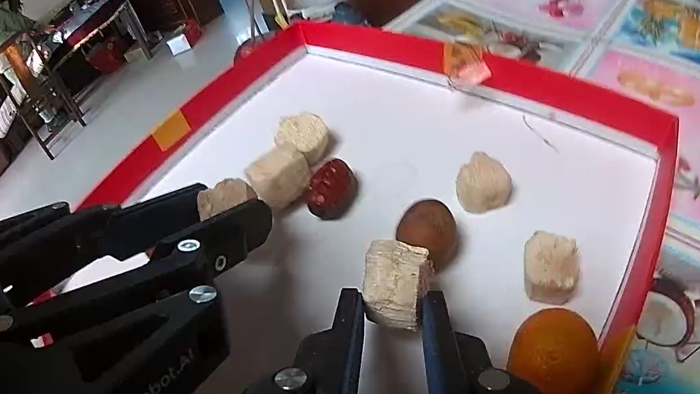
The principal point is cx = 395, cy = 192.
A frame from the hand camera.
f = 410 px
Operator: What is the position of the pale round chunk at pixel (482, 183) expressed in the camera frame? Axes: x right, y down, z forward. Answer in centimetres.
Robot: 3.7, -0.5, 16.5
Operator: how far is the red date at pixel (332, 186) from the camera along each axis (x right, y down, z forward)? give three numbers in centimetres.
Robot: -2.6, -0.4, 17.5
